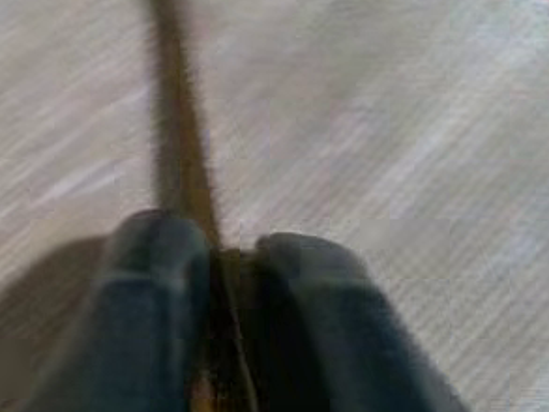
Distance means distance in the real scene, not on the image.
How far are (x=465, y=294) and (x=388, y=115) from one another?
0.099 feet

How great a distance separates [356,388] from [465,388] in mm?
39

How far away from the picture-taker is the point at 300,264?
0.297ft

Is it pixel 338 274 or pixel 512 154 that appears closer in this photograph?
pixel 338 274

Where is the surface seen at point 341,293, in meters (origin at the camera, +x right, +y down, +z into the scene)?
(0.007, 0.009, 0.083)

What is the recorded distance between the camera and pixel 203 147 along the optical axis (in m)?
0.117

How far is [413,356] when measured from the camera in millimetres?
75

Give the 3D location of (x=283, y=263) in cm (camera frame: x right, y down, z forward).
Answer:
(0.1, 0.7, 9.3)

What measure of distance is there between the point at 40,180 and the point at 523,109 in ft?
0.246

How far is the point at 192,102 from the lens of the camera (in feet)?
0.397

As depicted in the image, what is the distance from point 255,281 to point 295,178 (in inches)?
0.77

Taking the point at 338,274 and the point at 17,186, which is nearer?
the point at 338,274

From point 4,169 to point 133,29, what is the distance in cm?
3.4

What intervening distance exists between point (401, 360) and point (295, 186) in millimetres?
46

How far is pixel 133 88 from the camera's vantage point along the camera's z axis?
123mm

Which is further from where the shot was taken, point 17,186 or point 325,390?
point 17,186

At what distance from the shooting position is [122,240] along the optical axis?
9.3cm

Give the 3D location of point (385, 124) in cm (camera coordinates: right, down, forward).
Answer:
(1.6, -1.3, 12.0)

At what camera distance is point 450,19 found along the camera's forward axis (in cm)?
12.8

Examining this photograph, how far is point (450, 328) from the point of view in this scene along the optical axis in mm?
105

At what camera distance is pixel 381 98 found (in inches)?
4.80
